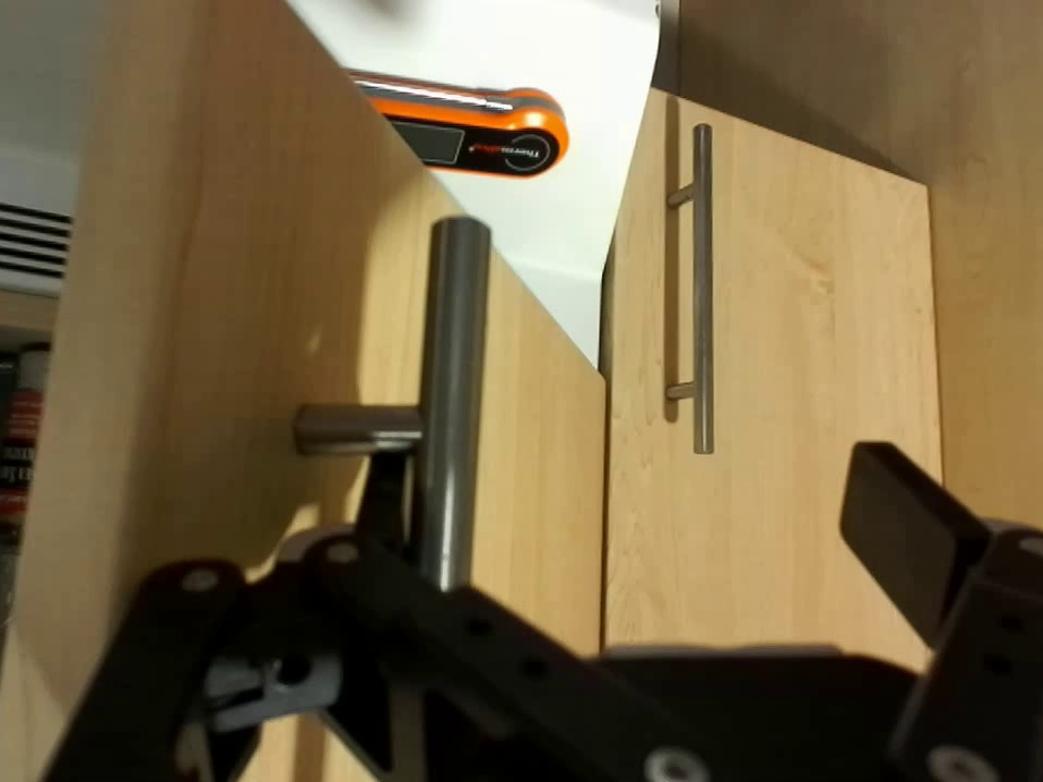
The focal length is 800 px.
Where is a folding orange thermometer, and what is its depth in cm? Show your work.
Pixel: (491, 132)
Edges: (453, 169), (460, 88)
Span in the image = √((460 − 453)² + (169 − 88)²) = 81 px
Actual span ≈ 3.7 cm
Distance from the camera = focal length × actual span / span in the image = 800 × 3.7 / 81 = 36.5 cm
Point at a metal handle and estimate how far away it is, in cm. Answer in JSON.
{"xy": [699, 388], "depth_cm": 47.4}
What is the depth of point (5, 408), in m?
0.402
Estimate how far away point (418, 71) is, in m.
0.351
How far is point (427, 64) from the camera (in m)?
0.350
